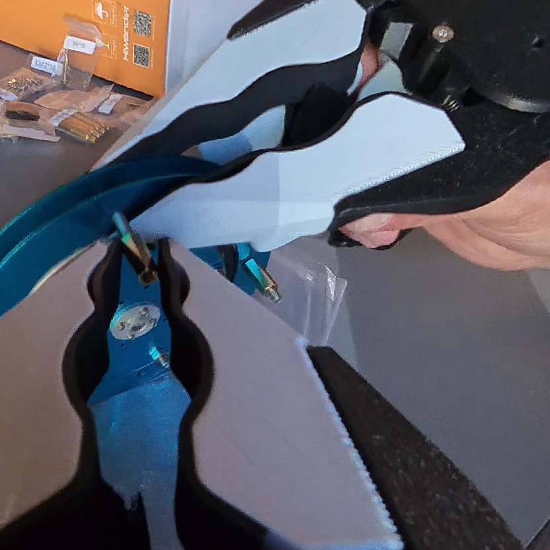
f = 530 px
**hey which is further back, point (317, 444) or the plate assembly at pixel (56, 217)**
The plate assembly at pixel (56, 217)

**How far is point (135, 196) from me, looking through this camera?**
15.0 centimetres

**Determine whether point (427, 469) is positioned farther from the camera than point (279, 79). Answer yes or no.**
No

**How much distance separates the camera from point (388, 314)?**
30.6 centimetres

**Which of point (53, 17) and point (486, 10) is at the front, depth-wise?**
Point (486, 10)

**How long would a straight line from point (53, 17) to the plate assembly at pixel (56, 217) be?**
38.4 centimetres

